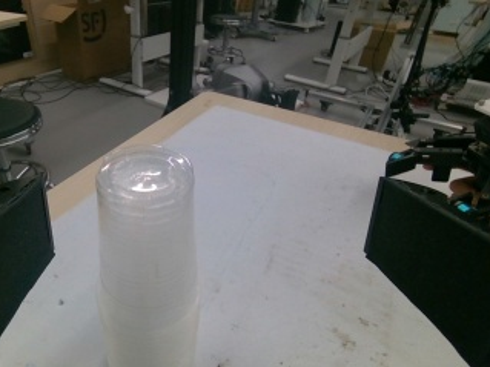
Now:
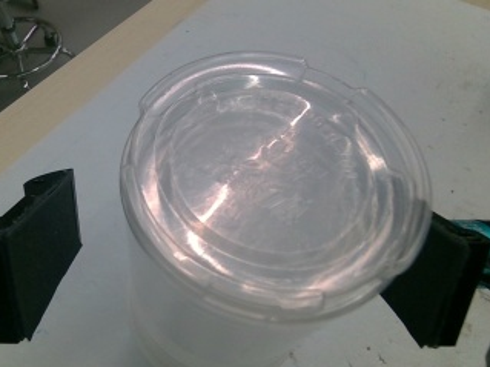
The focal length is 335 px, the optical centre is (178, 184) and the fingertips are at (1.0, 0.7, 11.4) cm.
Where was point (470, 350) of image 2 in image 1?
[354, 360]
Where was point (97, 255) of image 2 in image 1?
[76, 310]
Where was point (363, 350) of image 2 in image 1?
[277, 365]
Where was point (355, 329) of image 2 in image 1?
[271, 350]
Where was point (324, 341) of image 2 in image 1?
[248, 360]
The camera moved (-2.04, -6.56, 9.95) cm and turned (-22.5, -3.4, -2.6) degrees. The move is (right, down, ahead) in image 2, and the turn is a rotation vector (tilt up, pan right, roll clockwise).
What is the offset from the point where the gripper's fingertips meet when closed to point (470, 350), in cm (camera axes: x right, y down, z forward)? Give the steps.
Same point in image 1: (354, 360)
Lens distortion: small
Corrected for the turn = (354, 360) rotated by (22.5, 3.4, 2.6) degrees = (353, 225)
Parallax in y = 225 − 350 = -125 px
Pixels from centre = 225 − 184 = 41 px
Depth = (focal length × move down − pixels from centre × move ahead) ÷ parallax = (335 × (-6.56) − 41 × 9.95) ÷ (-125) = (-2197.6 − 407.95) ÷ (-125) = -2605.55 ÷ (-125) = 20.8 cm
Right of the camera ≈ 18.3 cm
Down from the camera ≈ 10.4 cm
From the fingertips = (right, down, depth) − fingertips = (18.3, 10.4, 20.8) − (1.0, 0.7, 11.4) = (17.3, 9.7, 9.4) cm
Between the fingers? no
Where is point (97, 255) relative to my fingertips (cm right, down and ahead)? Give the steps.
Same point in image 1: (76, 310)
Lens distortion: small
Corrected for the turn = (76, 310) rotated by (22.5, 3.4, 2.6) degrees = (101, 168)
Parallax in y = 168 − 255 = -87 px
Pixels from centre = 168 − 184 = -16 px
Depth = (focal length × move down − pixels from centre × move ahead) ÷ parallax = (335 × (-6.56) − (-16) × 9.95) ÷ (-87) = (-2197.6 − (-159.2)) ÷ (-87) = -2038.4 ÷ (-87) = 23.4 cm
Right of the camera = (x − centre x) × depth ÷ focal length = (97 − 178) × 23.4 ÷ 335 = -5.7 cm
Down from the camera = (y − centre y) × depth ÷ focal length = (255 − 184) × 23.4 ÷ 335 = 5.0 cm
From the fingertips = (right, down, depth) − fingertips = (-5.7, 5.0, 23.4) − (1.0, 0.7, 11.4) = (-6.7, 4.3, 12.0) cm
Between the fingers? no
